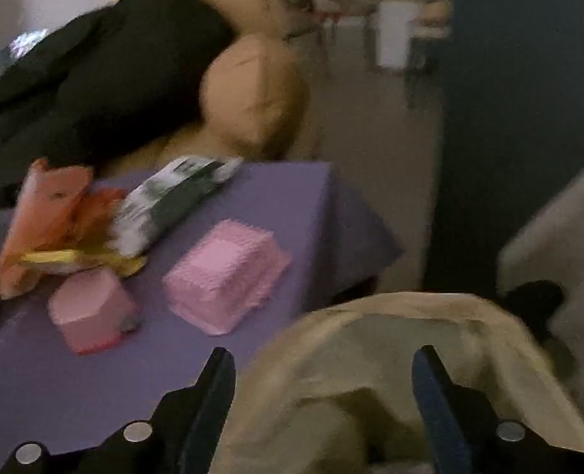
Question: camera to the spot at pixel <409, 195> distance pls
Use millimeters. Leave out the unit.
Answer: 1423

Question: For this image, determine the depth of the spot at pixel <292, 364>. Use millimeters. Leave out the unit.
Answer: 219

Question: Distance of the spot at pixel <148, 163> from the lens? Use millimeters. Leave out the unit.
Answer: 618

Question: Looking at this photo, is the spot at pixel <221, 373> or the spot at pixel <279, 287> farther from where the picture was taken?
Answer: spot at pixel <279, 287>

